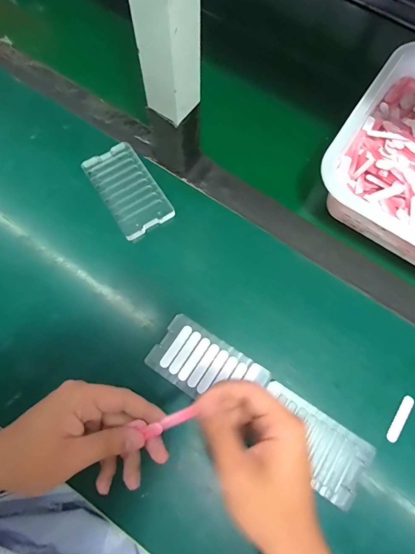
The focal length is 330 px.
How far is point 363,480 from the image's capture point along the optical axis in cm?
33.5

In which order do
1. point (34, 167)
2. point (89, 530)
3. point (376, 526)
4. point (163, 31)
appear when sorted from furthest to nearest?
point (34, 167), point (89, 530), point (376, 526), point (163, 31)

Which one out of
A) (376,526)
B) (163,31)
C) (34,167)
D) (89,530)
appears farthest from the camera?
(34,167)

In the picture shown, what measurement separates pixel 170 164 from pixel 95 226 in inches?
4.93

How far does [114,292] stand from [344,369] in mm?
278

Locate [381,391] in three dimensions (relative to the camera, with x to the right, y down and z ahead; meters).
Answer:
(0.190, 0.125, 0.361)

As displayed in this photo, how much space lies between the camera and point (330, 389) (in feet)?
1.196

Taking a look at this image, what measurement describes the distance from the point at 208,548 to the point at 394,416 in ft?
0.762

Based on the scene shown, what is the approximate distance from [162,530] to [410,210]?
41.9 centimetres

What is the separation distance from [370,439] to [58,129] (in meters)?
0.544

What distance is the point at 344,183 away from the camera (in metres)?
0.379

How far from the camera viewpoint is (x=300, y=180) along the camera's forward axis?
0.530 m

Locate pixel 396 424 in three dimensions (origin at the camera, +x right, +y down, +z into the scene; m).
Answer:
(0.200, 0.155, 0.348)

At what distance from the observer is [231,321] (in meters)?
0.400

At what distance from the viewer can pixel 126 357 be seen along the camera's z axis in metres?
0.360

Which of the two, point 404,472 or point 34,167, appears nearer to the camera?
point 404,472

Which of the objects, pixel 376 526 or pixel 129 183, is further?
pixel 129 183

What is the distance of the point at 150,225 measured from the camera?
414 millimetres

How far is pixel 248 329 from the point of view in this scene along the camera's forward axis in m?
0.398

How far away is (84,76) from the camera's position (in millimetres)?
815

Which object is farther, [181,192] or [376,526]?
[181,192]

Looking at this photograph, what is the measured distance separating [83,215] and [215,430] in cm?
32.2

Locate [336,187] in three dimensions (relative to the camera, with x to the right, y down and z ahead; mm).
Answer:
(142, -99, 370)
